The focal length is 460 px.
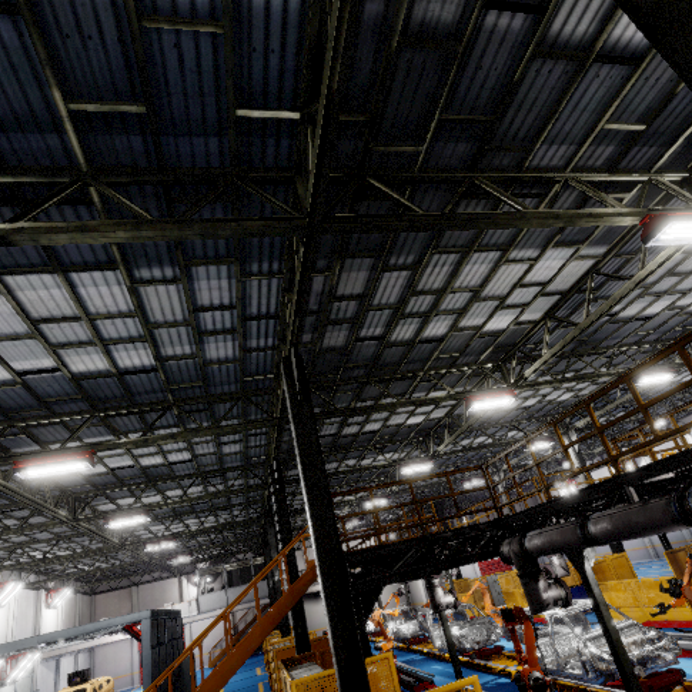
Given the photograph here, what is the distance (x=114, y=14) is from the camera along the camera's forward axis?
484 cm

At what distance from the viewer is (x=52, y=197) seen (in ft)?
19.3

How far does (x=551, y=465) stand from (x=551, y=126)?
39546mm

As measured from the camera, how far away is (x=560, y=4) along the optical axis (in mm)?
5725

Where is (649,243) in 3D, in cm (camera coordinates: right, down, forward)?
(528, -176, 798)

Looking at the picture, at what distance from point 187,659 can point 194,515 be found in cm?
728

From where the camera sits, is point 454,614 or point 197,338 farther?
point 454,614

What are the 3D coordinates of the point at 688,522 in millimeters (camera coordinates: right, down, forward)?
(4437, 2305, 5768)

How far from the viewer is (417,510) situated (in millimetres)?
10513

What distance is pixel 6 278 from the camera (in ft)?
24.8

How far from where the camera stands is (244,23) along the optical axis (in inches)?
203

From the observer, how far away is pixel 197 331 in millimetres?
10039

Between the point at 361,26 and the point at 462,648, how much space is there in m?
19.1

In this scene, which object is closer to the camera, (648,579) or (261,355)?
(261,355)

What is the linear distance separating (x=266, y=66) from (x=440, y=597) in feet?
47.8

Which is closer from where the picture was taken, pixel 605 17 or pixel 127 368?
pixel 605 17

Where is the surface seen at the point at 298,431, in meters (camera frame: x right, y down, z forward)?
(-0.89, 1.65, 8.63)

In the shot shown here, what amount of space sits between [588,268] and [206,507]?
22.2 meters

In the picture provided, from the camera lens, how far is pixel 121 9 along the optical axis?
481 cm

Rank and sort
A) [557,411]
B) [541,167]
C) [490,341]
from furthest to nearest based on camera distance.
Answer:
[557,411] > [490,341] > [541,167]

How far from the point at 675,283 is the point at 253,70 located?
1313 cm

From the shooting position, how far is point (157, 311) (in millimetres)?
9138

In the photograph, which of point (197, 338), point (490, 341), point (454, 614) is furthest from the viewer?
point (454, 614)
